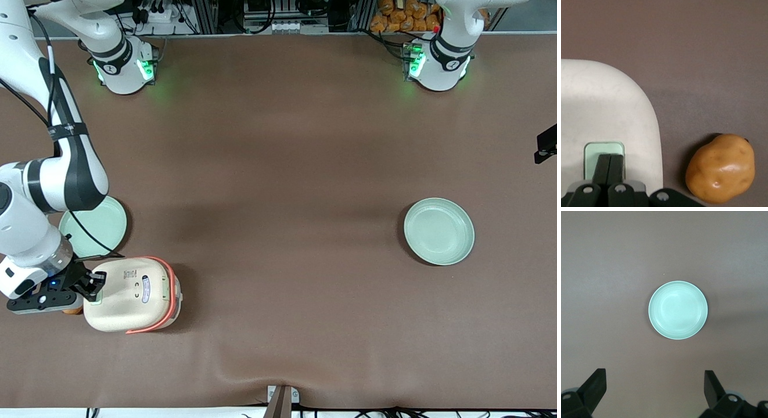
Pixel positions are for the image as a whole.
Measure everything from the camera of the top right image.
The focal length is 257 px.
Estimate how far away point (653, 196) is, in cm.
10.4
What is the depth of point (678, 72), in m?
0.36
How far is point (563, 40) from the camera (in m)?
0.37
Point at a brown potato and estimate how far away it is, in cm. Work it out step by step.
Pixel: (721, 168)
Edges: (690, 192), (753, 148)
Size in pixels = √((753 − 690)² + (192 − 148)²) = 77 px
True size ≈ 9.3 cm
Depth = focal length × true size / size in pixels = 257 × 9.3 / 77 = 31.0 cm
